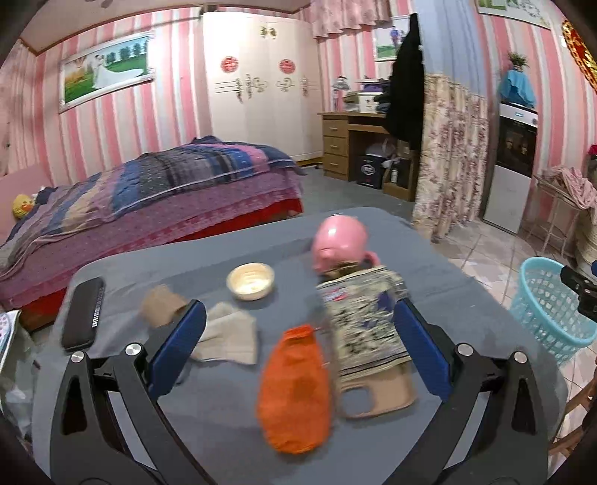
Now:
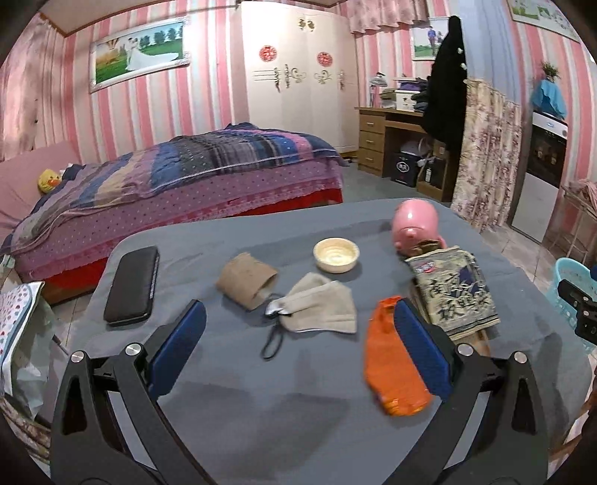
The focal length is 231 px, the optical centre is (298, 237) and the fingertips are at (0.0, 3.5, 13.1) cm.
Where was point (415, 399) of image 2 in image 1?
[306, 438]
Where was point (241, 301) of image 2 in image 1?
[157, 330]
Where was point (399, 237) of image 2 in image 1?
[317, 259]
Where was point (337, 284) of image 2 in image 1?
[242, 314]
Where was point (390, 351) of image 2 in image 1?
[287, 385]
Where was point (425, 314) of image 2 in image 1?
[330, 347]
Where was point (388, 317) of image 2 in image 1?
[289, 349]
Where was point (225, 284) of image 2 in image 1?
[145, 315]
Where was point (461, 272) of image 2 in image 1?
[380, 298]
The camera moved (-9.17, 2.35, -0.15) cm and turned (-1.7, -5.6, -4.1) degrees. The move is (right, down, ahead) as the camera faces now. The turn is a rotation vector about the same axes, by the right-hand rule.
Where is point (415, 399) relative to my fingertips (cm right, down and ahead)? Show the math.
Match in image 1: (306, 438)
Lens distortion: too large to triangulate
Depth ≈ 14.2 cm
Right of the camera ≈ 10.1 cm
Down from the camera ≈ 13.9 cm
From the fingertips = (right, down, depth) - fingertips = (10.1, 13.9, 14.2) - (0.0, 3.5, 13.1) = (10.1, 10.4, 1.1) cm
Would closing now pinch that exact spot? no
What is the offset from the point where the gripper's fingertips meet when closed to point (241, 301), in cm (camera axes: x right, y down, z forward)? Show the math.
Match in image 1: (157, 330)
Lens distortion: too large to triangulate
Depth ≈ 24.7 cm
Right of the camera ≈ -6.4 cm
Down from the camera ≈ 7.1 cm
From the fingertips = (right, down, depth) - fingertips = (-6.4, 7.1, 24.7) - (0.0, 3.5, 13.1) = (-6.4, 3.6, 11.6) cm
Would closing now pinch that exact spot? no
